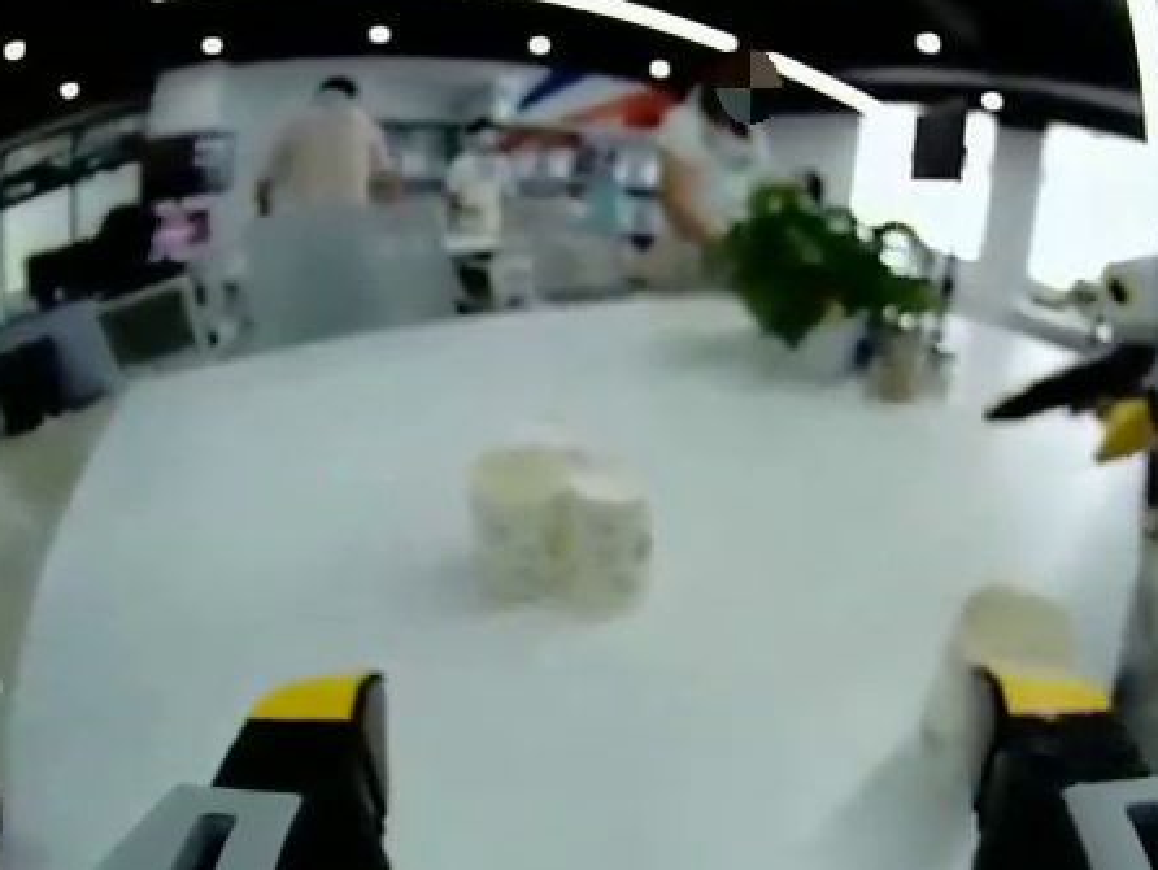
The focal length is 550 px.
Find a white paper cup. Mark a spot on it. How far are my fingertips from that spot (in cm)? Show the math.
Where the fingertips would meet: at (653, 654), depth ≈ 12.4 cm
White paper cup: at (611, 528), depth ≈ 32.9 cm
Ahead = object depth − fingertip depth = 32.9 − 12.4 = 20.5 cm
Right of the fingertips ≈ -2.9 cm
Down from the fingertips ≈ 0.2 cm
Total distance = √(ahead² + right² + down²) = √(20.5² + (-2.9)² + 0.2²) = 20.7 cm
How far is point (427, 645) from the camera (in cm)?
30.7
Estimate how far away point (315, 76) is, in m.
3.345
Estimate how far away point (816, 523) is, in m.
0.474
